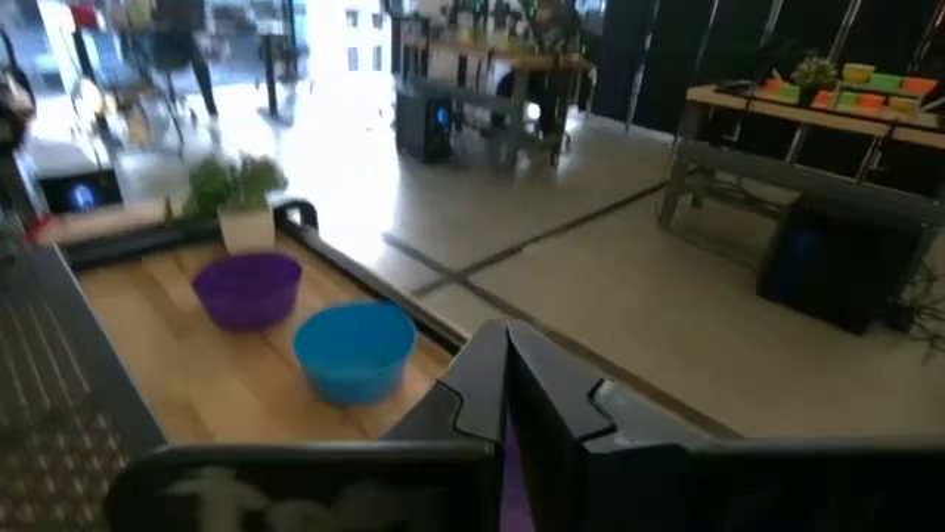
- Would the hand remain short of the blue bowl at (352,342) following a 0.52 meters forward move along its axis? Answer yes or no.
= no
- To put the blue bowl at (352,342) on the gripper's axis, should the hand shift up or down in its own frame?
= down
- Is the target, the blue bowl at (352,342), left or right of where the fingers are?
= left
